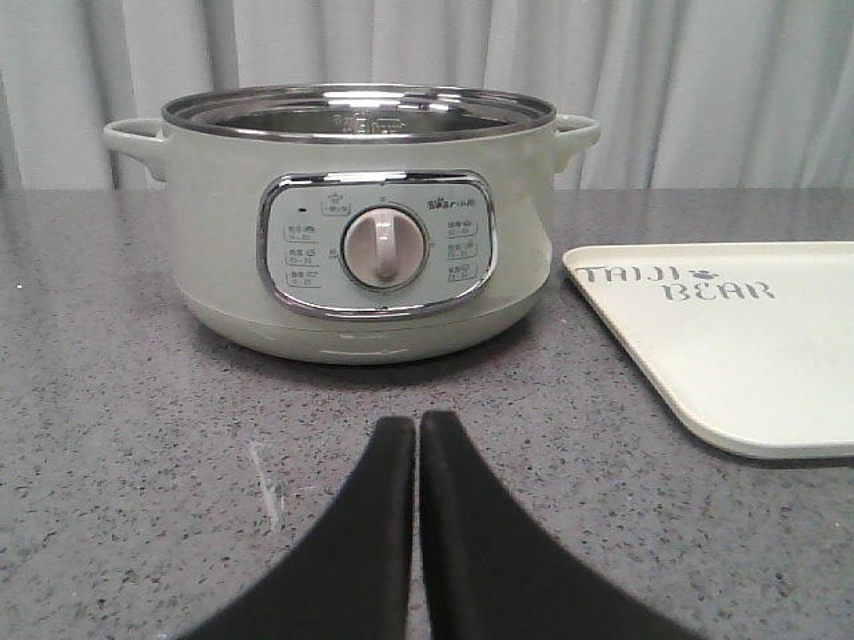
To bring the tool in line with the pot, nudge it left.
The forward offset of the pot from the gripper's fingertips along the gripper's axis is 19.6 cm.
